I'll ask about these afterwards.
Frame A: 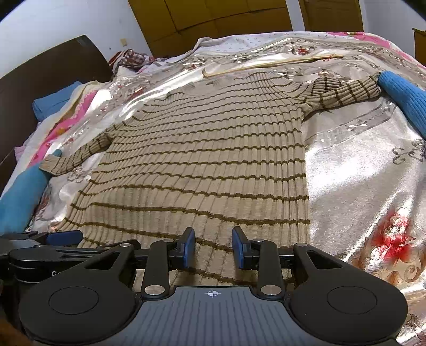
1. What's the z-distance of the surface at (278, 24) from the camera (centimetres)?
153.3 cm.
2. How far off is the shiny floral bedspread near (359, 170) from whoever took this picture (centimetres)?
17.8 cm.
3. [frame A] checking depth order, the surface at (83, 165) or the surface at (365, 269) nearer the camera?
The surface at (365, 269).
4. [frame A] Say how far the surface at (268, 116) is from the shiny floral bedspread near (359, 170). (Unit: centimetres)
16.4 cm.
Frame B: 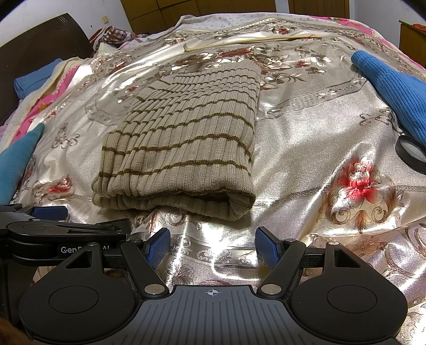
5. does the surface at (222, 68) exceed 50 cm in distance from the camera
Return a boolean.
False
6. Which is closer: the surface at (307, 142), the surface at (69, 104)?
The surface at (307, 142).
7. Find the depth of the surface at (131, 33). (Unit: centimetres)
91.7 cm.
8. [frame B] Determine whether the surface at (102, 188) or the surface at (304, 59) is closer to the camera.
The surface at (102, 188).
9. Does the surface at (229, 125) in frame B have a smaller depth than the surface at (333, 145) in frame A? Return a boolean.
True
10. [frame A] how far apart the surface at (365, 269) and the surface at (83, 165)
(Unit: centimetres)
52.8 cm.
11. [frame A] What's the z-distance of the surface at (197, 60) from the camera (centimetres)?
69.7 cm.
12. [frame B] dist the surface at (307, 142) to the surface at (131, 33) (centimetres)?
131.5 cm.
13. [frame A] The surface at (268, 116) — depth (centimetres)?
29.2 cm.
